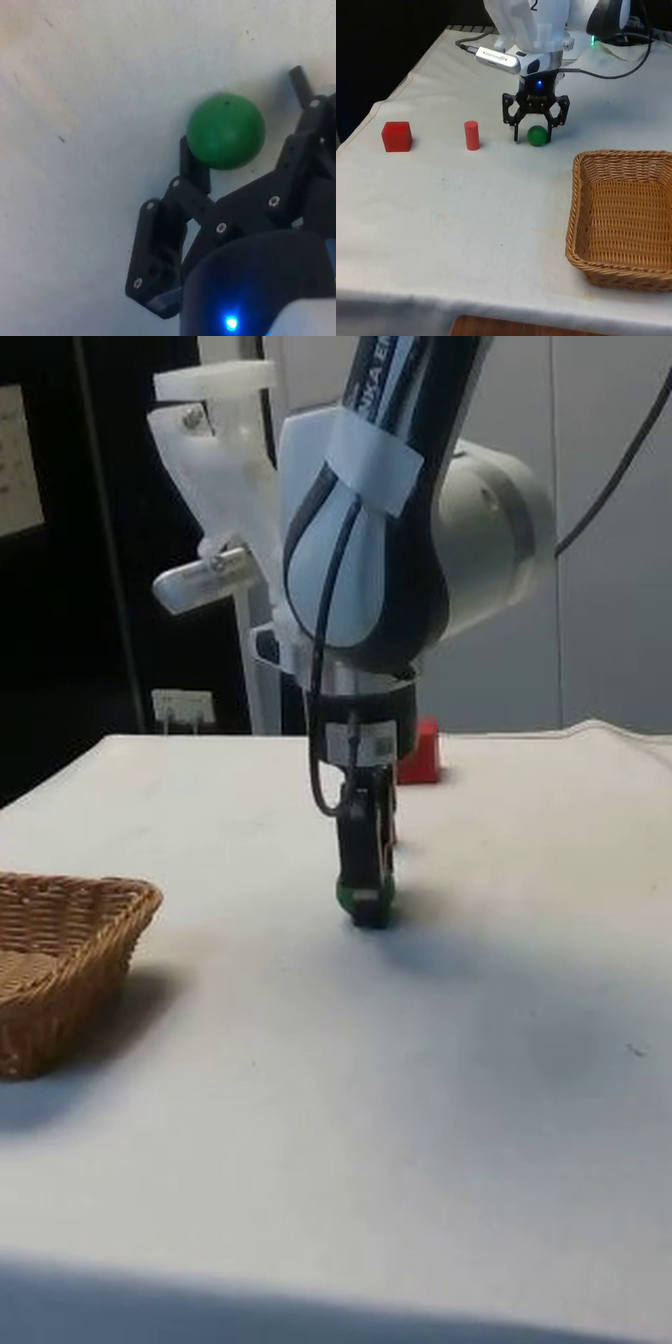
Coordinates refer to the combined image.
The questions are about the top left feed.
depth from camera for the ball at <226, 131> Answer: Roughly 22.1 cm
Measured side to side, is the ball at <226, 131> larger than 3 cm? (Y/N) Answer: Y
